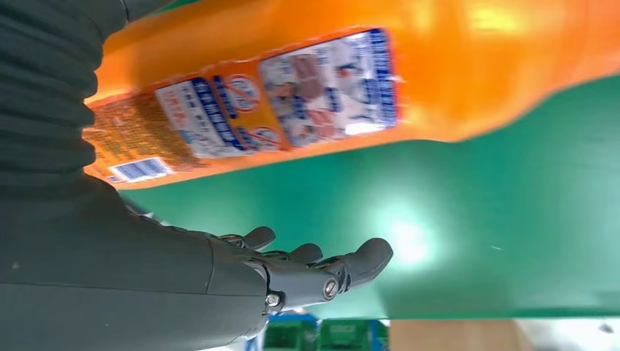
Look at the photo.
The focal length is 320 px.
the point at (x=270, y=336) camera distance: 248 centimetres.
